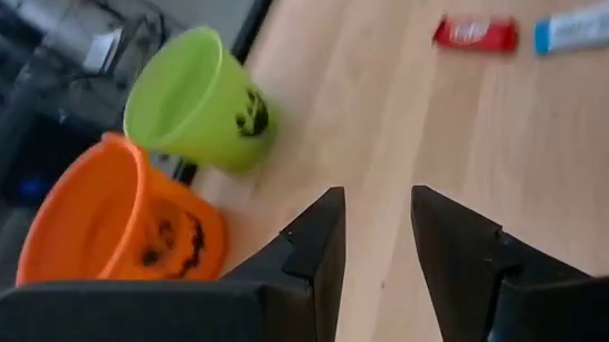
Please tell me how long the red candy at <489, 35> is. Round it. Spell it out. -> Eight centimetres.
